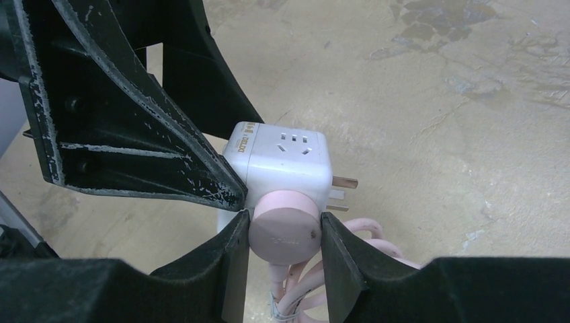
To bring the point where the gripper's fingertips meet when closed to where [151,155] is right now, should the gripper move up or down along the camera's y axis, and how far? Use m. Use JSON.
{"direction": "up", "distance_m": 0.031}

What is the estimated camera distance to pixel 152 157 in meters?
0.13

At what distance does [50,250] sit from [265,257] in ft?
1.28

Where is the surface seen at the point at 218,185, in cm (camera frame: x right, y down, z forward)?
(-3.3, 0.9, 13.4)

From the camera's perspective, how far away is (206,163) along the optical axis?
0.419 ft

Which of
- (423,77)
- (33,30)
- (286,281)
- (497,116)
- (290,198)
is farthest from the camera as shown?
(423,77)

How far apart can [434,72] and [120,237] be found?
38.1 cm

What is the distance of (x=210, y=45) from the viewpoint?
17.1 centimetres

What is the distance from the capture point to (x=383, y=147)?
0.860 ft

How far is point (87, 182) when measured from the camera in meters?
0.13

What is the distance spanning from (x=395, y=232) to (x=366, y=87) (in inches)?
5.55

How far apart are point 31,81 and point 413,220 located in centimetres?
24.3

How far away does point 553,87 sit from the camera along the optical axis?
228 millimetres

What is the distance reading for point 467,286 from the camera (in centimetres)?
3.3

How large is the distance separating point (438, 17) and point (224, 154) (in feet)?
0.87

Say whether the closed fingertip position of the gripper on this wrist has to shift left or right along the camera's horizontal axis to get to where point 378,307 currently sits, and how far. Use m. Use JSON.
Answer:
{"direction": "right", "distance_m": 0.018}

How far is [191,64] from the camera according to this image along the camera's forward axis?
6.84 inches

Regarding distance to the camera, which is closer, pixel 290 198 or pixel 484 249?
pixel 290 198

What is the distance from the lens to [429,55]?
27.5 centimetres

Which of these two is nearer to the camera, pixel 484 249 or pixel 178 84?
pixel 178 84

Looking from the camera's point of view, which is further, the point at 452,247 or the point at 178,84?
the point at 452,247

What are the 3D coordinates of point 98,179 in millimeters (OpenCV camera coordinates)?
(-88, 6, 132)

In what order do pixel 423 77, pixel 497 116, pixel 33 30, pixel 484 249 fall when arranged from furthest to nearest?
pixel 423 77, pixel 497 116, pixel 484 249, pixel 33 30

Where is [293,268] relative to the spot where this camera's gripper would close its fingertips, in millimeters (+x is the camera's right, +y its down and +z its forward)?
(3, 29, 9)

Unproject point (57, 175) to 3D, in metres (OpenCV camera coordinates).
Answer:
(-0.097, 0.004, 0.120)

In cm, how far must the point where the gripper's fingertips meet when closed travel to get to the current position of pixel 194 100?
9.7
